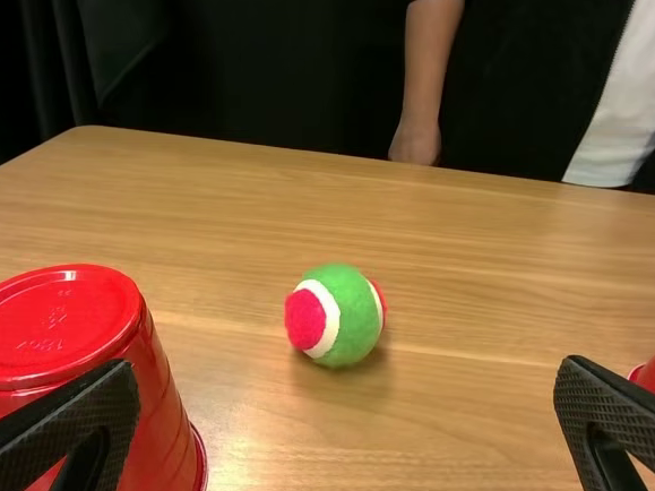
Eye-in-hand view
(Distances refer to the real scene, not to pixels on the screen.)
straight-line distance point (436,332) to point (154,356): 22.0 cm
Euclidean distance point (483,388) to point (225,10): 60.0 cm
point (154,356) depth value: 17.4 cm
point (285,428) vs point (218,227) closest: point (285,428)
